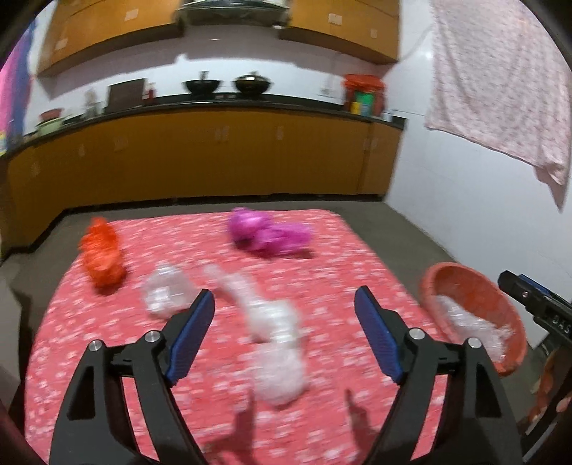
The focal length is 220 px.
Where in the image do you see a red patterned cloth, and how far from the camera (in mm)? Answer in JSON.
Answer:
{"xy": [332, 250], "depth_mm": 370}

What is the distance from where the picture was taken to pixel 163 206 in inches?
58.25

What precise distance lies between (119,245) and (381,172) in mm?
1983

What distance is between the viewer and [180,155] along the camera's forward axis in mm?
1331

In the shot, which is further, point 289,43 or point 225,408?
point 289,43

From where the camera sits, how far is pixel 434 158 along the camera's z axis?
4.389 ft

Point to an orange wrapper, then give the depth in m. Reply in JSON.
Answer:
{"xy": [102, 255], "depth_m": 0.213}

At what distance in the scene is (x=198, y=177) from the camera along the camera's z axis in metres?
1.458

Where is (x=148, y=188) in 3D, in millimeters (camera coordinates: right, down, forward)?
(-1014, -322, 1378)

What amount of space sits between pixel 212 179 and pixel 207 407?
1527 mm

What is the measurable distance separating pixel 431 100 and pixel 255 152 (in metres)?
1.471

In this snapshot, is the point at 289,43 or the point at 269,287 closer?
the point at 269,287

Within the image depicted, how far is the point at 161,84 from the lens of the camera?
4.529 ft

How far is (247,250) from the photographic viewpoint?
347mm

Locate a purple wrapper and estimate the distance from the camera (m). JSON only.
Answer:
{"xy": [268, 234], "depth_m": 0.322}

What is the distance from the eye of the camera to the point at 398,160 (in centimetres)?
175.0

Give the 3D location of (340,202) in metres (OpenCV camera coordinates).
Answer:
(0.472, -0.253, 1.831)

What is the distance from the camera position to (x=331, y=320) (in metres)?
0.243

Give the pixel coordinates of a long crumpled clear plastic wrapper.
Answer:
[271, 336]

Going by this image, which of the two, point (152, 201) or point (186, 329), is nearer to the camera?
point (186, 329)

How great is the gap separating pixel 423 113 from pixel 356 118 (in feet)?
1.951
